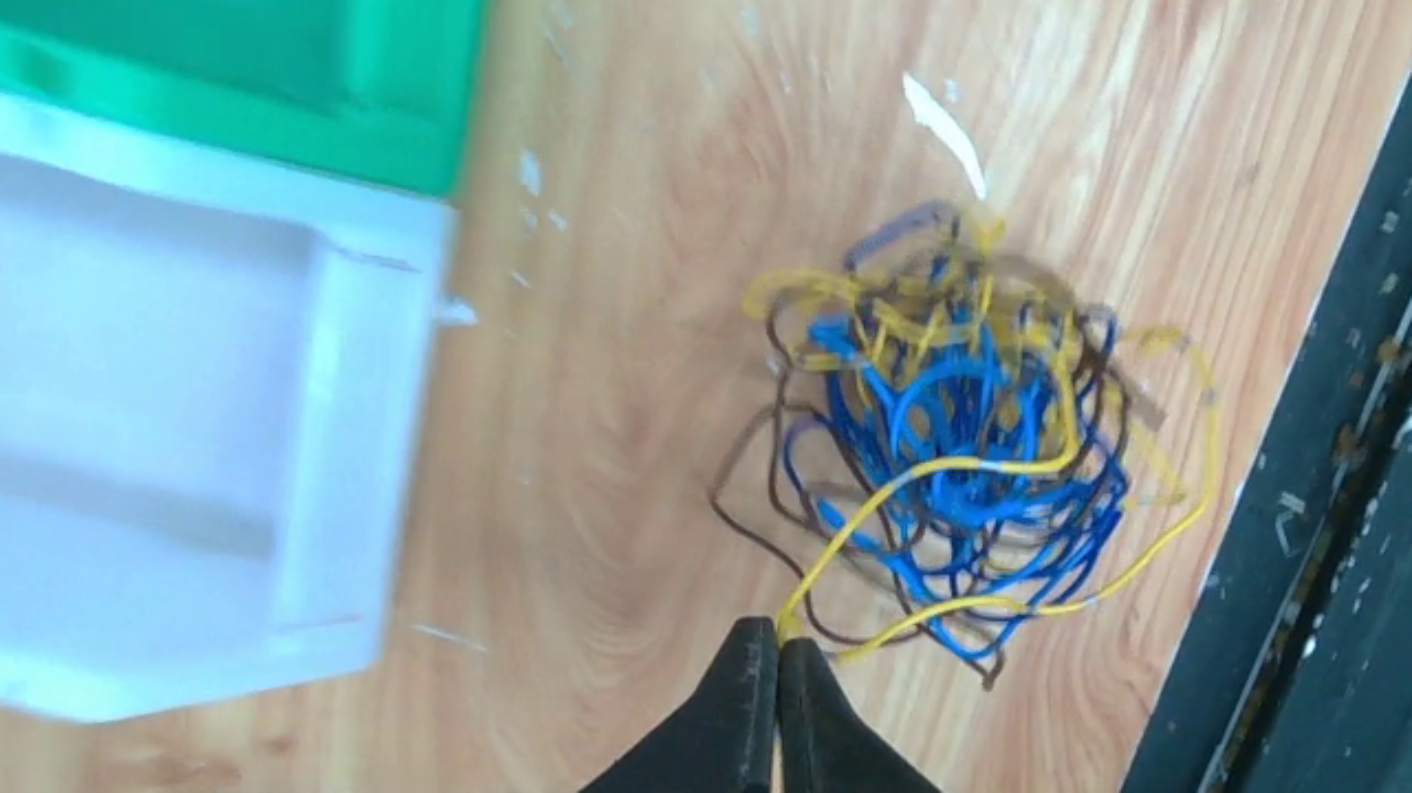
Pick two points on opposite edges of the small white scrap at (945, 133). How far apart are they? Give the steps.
True size ≈ 3.4 cm
Edge pixels: (904, 81), (988, 186)
Size in the image = √((988 − 904)² + (186 − 81)²) = 134 px
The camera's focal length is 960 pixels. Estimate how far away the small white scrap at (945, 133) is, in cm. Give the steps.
Depth = focal length × true size ÷ size in the image = 960 × 3.4 ÷ 134 = 24.4 cm
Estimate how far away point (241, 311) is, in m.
0.250
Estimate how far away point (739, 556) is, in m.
0.274
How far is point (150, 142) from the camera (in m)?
0.167
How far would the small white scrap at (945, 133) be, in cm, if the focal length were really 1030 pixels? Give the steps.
Depth = focal length × true size ÷ size in the image = 1030 × 3.4 ÷ 134 = 26.1 cm
